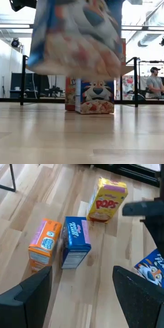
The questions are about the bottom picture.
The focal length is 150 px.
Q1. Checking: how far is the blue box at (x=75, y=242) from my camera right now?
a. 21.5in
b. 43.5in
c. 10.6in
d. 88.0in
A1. c. 10.6in

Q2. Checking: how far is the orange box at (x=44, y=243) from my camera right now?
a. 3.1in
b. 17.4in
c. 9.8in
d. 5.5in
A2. c. 9.8in

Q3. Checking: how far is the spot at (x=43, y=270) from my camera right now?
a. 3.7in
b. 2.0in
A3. a. 3.7in

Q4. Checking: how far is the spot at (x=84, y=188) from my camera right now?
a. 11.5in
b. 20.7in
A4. b. 20.7in

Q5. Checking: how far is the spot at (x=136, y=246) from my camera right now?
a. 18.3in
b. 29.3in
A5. a. 18.3in

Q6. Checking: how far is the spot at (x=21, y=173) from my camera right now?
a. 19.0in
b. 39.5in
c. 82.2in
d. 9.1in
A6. a. 19.0in

